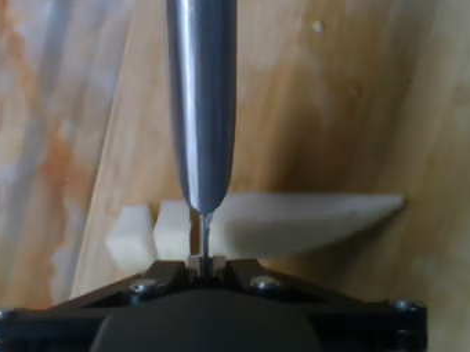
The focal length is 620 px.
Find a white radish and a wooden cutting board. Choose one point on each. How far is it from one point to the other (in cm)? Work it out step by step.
White radish: at (270, 225), depth ≈ 29.0 cm
Wooden cutting board: at (438, 66), depth ≈ 29.9 cm
Offset in the image plane ≈ 11.0 cm
Depth offset = 29.9 - 29.0 = 0.9 cm
Distance = sqrt(offset in the image plane^2 + depth offset^2) = sqrt(11.0^2 + 0.9^2) = 11.0 cm
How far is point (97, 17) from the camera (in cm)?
32.0
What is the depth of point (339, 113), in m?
0.307
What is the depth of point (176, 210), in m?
0.311
